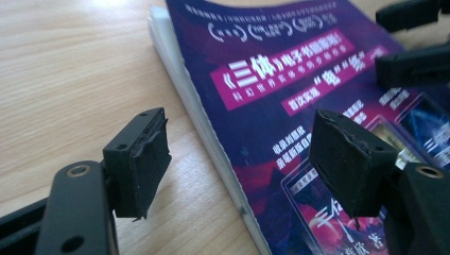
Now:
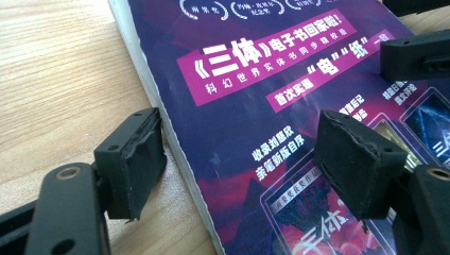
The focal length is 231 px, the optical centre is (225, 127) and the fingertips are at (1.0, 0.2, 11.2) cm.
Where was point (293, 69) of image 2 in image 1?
[302, 80]
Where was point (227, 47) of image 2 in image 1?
[248, 63]
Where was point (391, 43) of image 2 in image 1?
[383, 57]
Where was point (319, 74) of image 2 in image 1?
[324, 84]
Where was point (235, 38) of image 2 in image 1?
[253, 56]
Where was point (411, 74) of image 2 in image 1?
[403, 83]
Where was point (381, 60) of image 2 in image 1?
[376, 71]
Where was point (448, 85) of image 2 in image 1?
[437, 91]
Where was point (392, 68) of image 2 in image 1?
[386, 78]
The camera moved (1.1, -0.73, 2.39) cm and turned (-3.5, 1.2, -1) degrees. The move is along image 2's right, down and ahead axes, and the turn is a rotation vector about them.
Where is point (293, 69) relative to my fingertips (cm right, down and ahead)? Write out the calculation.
Same point in image 1: (302, 80)
Lens distortion: small
With the camera's turn undone = (302, 80) rotated by (3.5, -1.2, 1) degrees = (299, 67)
Parallax in x = 299 - 293 = 6 px, too small to triangulate
Depth by eye: about 12.7 cm
Right of the camera = (x - centre x) * depth / focal length = (293 - 225) * 12.7 / 231 = 3.7 cm
Down from the camera = (y - centre y) * depth / focal length = (69 - 127) * 12.7 / 231 = -3.2 cm
From the fingertips = (right, down, depth) - fingertips = (3.7, -3.2, 12.7) - (1.0, 0.2, 11.2) = (2.7, -3.4, 1.5) cm
Would closing now pinch that exact spot? no
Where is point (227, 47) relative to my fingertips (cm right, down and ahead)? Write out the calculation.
Same point in image 1: (248, 63)
Lens distortion: small
With the camera's turn undone = (248, 63) rotated by (3.5, -1.2, 1) degrees = (245, 48)
Parallax in x = 245 - 227 = 18 px
Pixels from centre = 245 - 225 = 20 px
Depth = (focal length * move right - pixels from centre * move ahead) / parallax = (231 * 1.1 - 20 * 2.39) / 18 = (254.1 - 47.8) / 18 = 206.3 / 18 = 11.5 cm
Right of the camera = (x - centre x) * depth / focal length = (227 - 225) * 11.5 / 231 = 0.1 cm
Down from the camera = (y - centre y) * depth / focal length = (47 - 127) * 11.5 / 231 = -4.0 cm
From the fingertips = (right, down, depth) - fingertips = (0.1, -4.0, 11.5) - (1.0, 0.2, 11.2) = (-0.9, -4.2, 0.3) cm
Would closing now pinch that exact spot? no
